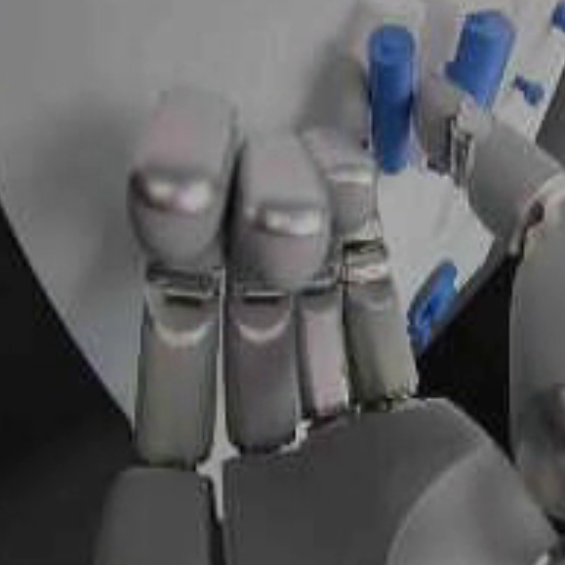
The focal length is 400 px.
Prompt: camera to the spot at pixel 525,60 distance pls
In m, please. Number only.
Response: 0.190

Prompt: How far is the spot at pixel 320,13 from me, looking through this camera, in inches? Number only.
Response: 4.2

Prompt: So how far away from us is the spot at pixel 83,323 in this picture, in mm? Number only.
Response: 131

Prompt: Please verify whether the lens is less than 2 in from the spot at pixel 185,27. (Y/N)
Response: N

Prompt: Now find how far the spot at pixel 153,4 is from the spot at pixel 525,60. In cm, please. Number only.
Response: 21.7

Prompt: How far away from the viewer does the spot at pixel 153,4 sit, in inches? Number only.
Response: 3.3

